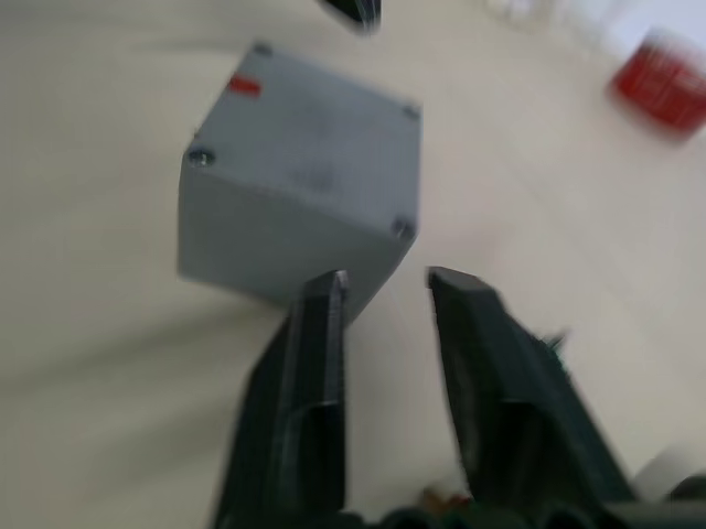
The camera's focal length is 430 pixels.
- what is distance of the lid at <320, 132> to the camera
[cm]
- 13.0 cm.
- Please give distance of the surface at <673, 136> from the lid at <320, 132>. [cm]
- 42.2 cm.
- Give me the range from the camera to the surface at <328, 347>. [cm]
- 7.1 cm.
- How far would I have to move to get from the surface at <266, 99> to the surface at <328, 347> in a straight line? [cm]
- 9.0 cm.
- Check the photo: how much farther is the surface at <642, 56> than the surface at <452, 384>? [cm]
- 35.1 cm.
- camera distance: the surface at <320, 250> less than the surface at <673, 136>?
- Yes.
